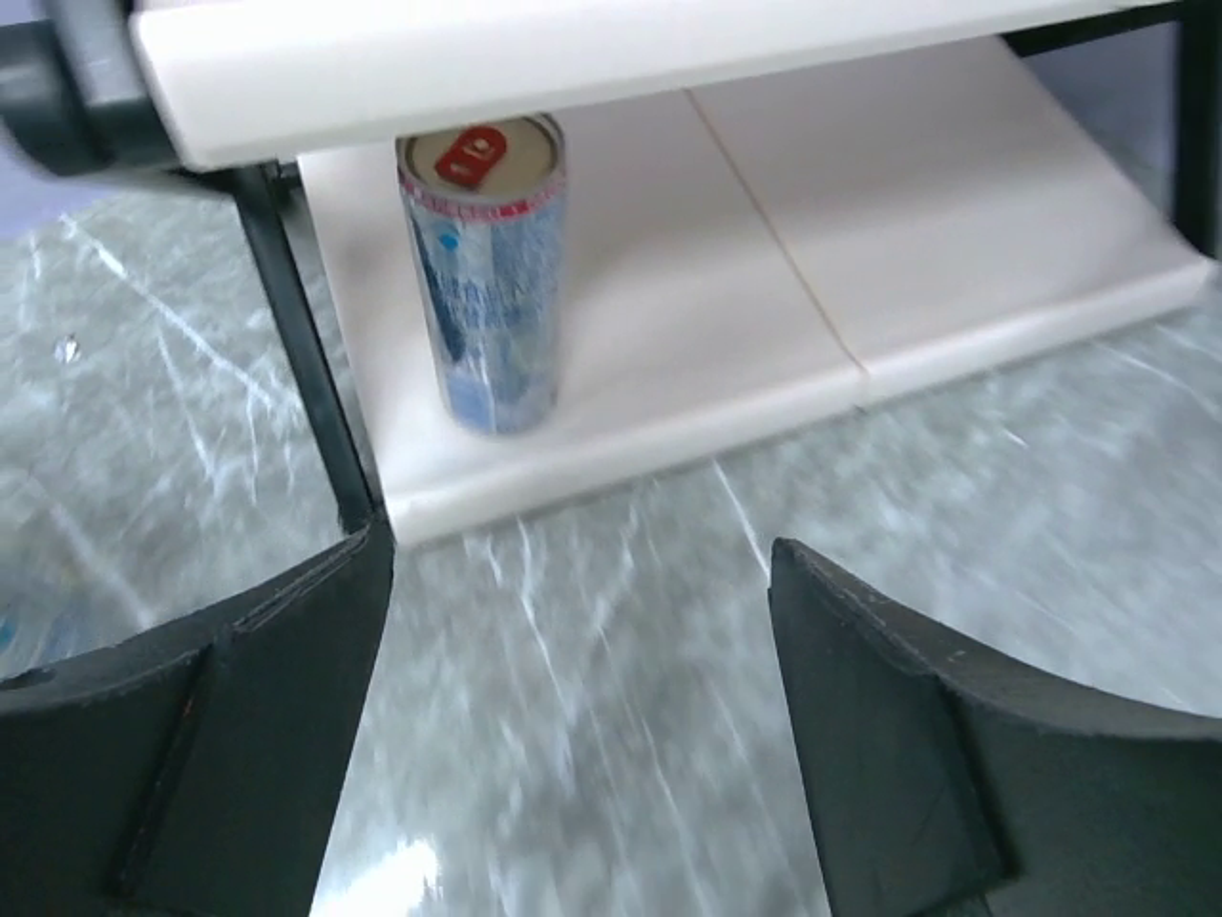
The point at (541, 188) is 154 mm above the table.
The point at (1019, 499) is 0 mm above the table.
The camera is 315 mm above the table.
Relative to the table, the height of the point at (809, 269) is 25 mm.
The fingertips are 174 mm off the table.
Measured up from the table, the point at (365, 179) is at 26 mm.
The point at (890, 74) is 27 mm above the table.
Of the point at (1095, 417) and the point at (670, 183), the point at (670, 183) is higher.
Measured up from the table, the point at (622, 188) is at 24 mm.
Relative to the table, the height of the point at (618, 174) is 24 mm.
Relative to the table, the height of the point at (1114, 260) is 26 mm.
